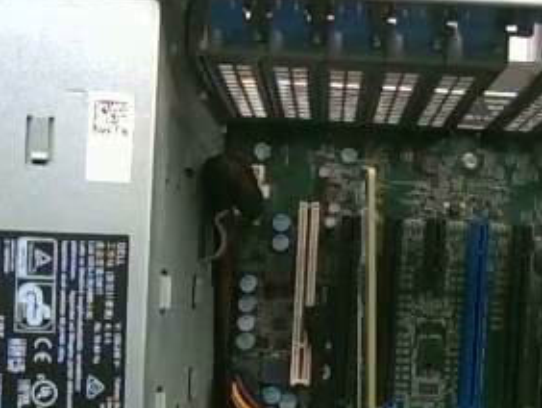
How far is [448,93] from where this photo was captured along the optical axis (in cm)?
29.9

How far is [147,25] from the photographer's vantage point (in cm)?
23.2

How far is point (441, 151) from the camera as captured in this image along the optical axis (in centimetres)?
36.7

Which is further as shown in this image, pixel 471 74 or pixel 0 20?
pixel 471 74

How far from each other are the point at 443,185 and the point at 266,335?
0.367 feet

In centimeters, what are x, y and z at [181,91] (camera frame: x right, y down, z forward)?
(-3.0, -3.7, 26.7)

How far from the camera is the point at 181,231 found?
27.7cm

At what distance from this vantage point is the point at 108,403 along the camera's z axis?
220mm

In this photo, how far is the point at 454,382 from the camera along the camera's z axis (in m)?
0.354

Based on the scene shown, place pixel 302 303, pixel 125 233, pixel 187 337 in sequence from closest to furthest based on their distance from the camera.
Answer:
pixel 125 233 → pixel 187 337 → pixel 302 303

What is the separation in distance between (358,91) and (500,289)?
0.124 m

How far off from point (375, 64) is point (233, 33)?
0.049 metres

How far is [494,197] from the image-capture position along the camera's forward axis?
36.3 centimetres

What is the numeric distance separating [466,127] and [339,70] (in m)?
0.106

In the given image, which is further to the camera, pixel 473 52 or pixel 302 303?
pixel 302 303

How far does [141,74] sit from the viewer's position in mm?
231

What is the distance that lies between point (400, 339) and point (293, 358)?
0.054m

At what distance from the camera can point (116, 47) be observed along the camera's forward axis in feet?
0.760

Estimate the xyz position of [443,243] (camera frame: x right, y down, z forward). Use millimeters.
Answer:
(81, 18, 351)

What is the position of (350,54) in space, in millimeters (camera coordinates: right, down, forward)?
(27, -50, 265)

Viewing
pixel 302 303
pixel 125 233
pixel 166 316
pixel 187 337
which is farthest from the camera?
pixel 302 303

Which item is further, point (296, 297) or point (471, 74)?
point (296, 297)

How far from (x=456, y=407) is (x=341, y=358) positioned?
6.1 cm
